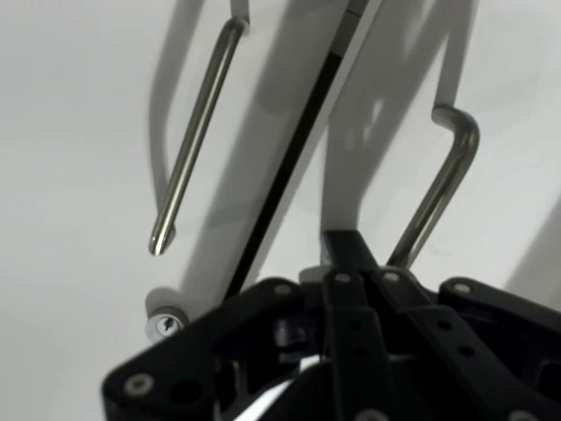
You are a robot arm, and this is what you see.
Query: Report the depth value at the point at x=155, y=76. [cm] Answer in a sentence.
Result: In camera coordinates, the point at x=155, y=76 has a depth of 18.7 centimeters.
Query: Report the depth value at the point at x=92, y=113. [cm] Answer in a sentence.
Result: In camera coordinates, the point at x=92, y=113 has a depth of 19.3 centimeters.
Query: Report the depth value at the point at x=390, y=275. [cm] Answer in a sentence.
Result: In camera coordinates, the point at x=390, y=275 has a depth of 13.0 centimeters.
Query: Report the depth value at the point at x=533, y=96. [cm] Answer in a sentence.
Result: In camera coordinates, the point at x=533, y=96 has a depth of 16.7 centimeters.
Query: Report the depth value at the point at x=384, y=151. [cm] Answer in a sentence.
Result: In camera coordinates, the point at x=384, y=151 has a depth of 17.1 centimeters.
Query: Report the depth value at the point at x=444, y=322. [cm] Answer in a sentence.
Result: In camera coordinates, the point at x=444, y=322 has a depth of 10.0 centimeters.
